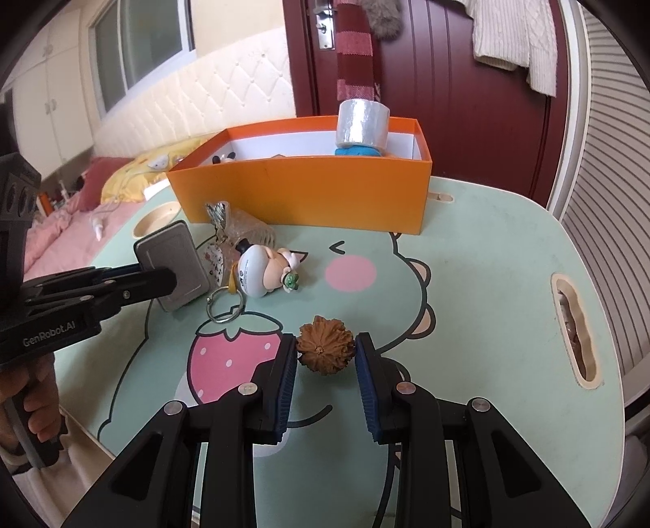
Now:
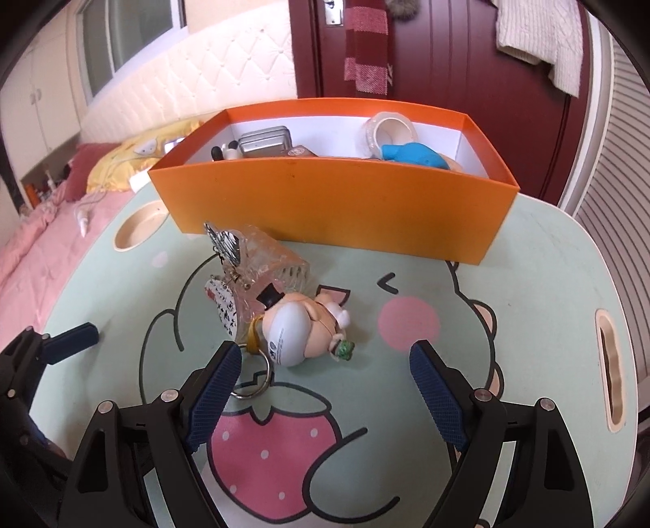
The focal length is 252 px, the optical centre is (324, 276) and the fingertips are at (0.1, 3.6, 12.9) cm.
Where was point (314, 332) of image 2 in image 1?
[269, 266]
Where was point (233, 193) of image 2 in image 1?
[228, 186]
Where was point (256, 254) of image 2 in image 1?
[239, 223]
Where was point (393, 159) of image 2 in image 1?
[340, 154]
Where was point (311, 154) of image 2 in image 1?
[280, 156]
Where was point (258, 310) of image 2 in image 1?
[236, 258]
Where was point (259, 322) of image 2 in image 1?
[236, 267]
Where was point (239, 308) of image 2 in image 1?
[225, 260]
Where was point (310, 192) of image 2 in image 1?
[280, 183]
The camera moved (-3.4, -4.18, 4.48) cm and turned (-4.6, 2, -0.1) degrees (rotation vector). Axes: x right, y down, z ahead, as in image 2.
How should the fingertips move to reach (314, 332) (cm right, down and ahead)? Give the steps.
Same point in image 1: (269, 266)
Lens distortion: small
With the camera's turn undone = (269, 266) rotated by (4.6, -2, 0.1) degrees = (259, 245)
Shift in y = 245 - 332 = -87 px
Pixels from centre = 245 - 276 = -31 px
Depth = (focal length * move down - pixels from centre * move ahead) / shift = (252 * (-4.18) - (-31) * 4.48) / (-87) = (-1053.36 - (-138.88)) / (-87) = -914.48 / (-87) = 10.5 cm
Right of the camera = (x - centre x) * depth / focal length = (314 - 324) * 10.5 / 252 = -0.4 cm
Down from the camera = (y - centre y) * depth / focal length = (332 - 276) * 10.5 / 252 = 2.3 cm
From the fingertips = (right, down, depth) - fingertips = (-0.4, 2.3, 10.5) - (0.1, 3.6, 12.9) = (-0.5, -1.3, -2.4) cm
Would the fingertips close on that exact spot? no
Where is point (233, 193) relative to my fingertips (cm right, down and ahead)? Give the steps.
Same point in image 1: (228, 186)
Lens distortion: too large to triangulate
Depth by eye: about 14.2 cm
Right of the camera: about -5.6 cm
Down from the camera: about -5.2 cm
From the fingertips = (right, down, depth) - fingertips = (-5.6, -5.2, 14.2) - (0.1, 3.6, 12.9) = (-5.7, -8.8, 1.3) cm
Would the fingertips close on that exact spot? no
